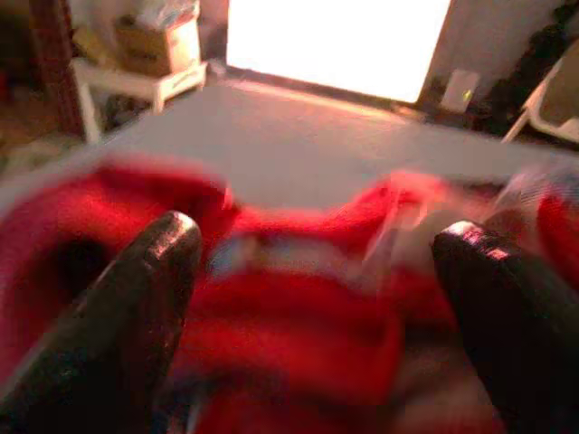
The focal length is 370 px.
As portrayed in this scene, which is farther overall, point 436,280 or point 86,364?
point 436,280

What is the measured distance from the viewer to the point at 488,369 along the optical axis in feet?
0.254

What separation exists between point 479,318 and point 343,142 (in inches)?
16.02

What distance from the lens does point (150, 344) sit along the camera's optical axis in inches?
2.72

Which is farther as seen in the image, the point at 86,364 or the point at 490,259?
the point at 490,259

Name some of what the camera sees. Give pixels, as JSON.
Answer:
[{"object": "red garment", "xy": [298, 335]}]

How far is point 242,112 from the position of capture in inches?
20.24

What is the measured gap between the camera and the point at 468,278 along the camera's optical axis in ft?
0.280

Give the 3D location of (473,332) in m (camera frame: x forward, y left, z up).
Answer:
(0.083, -0.042, -0.027)

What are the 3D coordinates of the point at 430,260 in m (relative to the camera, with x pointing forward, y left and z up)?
(0.120, -0.046, -0.016)

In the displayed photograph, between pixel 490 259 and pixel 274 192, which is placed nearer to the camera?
pixel 490 259

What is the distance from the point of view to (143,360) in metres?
0.067

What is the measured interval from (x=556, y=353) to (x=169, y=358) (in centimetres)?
7.4

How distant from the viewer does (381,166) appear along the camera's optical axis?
1.372ft

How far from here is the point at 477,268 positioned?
8.2 cm

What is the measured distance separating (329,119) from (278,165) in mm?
205

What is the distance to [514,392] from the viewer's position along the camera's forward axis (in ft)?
0.231

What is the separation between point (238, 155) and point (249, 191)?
7.8 centimetres
